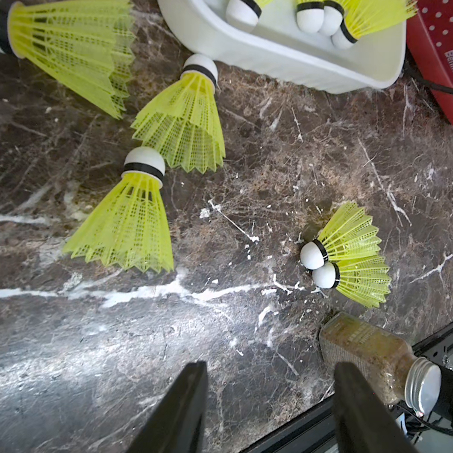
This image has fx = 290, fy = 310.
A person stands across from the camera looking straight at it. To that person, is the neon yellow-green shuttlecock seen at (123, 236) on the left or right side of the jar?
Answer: right
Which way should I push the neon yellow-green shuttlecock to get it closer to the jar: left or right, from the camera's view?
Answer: right
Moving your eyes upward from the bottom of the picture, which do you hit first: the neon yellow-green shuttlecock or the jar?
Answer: the jar
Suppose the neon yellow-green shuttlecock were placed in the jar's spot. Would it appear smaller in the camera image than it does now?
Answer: yes
